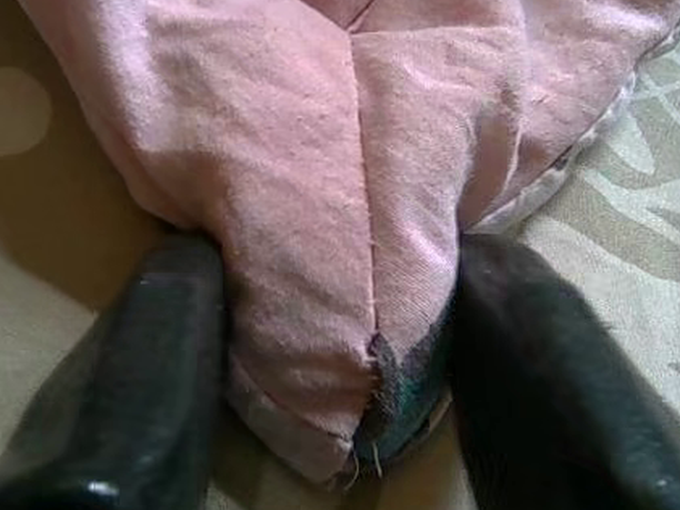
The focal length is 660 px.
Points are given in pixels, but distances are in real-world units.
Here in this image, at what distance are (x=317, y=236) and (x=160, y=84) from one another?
0.100ft

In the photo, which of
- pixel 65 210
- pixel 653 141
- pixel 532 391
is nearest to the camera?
pixel 532 391

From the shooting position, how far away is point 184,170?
0.085m

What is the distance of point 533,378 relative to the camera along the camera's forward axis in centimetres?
7.1

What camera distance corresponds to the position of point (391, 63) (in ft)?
0.310

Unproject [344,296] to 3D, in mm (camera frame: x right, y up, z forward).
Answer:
(0, -5, 84)

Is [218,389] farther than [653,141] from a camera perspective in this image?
No

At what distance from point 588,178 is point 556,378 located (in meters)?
0.062

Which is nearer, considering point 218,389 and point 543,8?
point 218,389

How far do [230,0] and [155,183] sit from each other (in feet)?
0.098

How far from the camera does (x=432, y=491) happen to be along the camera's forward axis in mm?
94

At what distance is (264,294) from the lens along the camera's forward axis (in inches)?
3.39

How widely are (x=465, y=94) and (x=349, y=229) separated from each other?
1.15 inches

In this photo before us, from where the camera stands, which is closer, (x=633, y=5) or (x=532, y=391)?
(x=532, y=391)

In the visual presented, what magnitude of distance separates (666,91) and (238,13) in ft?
0.293

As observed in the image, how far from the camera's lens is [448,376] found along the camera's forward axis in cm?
9.9

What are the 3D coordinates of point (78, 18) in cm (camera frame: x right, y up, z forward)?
(-3.7, 3.3, 8.7)

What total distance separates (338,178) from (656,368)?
0.213 feet

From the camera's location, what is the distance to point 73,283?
0.315 feet

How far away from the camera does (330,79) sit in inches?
3.55

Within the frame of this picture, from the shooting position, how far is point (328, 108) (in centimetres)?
8.7

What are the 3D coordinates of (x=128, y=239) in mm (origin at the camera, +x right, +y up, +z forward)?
(-34, 2, 101)

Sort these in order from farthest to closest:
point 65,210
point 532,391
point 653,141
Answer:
point 653,141
point 65,210
point 532,391
